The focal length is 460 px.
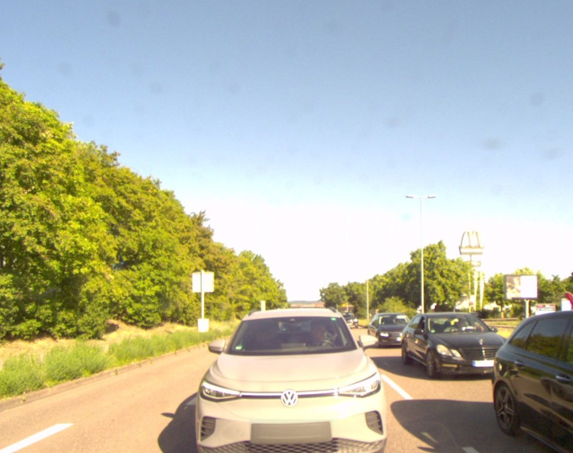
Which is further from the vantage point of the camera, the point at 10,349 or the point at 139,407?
the point at 10,349

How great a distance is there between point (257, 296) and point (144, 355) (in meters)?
61.6

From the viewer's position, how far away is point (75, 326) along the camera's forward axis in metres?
19.8

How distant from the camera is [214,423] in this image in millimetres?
3795

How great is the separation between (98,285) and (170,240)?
30.3 feet

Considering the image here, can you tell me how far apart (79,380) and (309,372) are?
8.46 metres

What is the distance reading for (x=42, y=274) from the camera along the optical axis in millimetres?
17178

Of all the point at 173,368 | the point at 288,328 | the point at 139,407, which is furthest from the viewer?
the point at 173,368

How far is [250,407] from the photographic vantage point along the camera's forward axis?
3768 mm

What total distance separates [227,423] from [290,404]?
1.88 ft

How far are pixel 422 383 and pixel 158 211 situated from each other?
87.2ft

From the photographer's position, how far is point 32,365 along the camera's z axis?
11240 millimetres

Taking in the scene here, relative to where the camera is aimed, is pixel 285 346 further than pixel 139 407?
No

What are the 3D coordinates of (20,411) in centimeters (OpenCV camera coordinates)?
(-496, 346, 824)

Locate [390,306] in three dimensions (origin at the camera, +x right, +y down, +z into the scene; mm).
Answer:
(9213, 7020, 38878)

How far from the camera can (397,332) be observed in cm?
1783

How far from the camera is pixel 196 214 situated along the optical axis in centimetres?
4656

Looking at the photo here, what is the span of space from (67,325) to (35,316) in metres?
2.20

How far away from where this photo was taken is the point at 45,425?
714 centimetres

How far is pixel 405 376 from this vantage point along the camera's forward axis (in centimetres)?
1077

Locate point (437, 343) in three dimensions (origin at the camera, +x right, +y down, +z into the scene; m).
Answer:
(3.42, 2.61, 9.81)

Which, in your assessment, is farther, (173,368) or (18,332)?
(18,332)

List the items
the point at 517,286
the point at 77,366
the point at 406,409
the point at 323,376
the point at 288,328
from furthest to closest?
1. the point at 517,286
2. the point at 77,366
3. the point at 406,409
4. the point at 288,328
5. the point at 323,376
